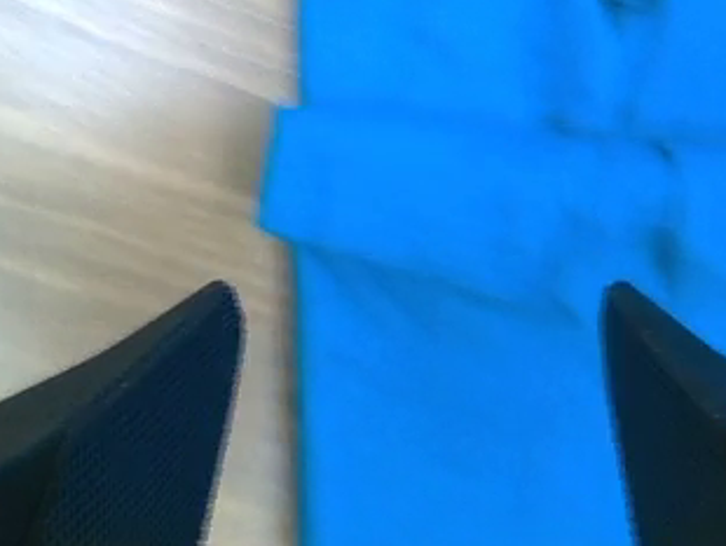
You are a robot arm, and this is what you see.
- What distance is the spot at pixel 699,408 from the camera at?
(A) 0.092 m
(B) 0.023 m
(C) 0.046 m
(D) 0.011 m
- A
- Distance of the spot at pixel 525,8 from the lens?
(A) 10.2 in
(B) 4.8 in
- A
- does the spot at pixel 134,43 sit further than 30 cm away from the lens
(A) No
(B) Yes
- A
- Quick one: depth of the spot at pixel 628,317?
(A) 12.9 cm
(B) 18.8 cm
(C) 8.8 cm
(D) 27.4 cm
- A
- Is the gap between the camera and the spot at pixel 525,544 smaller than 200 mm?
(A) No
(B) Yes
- A
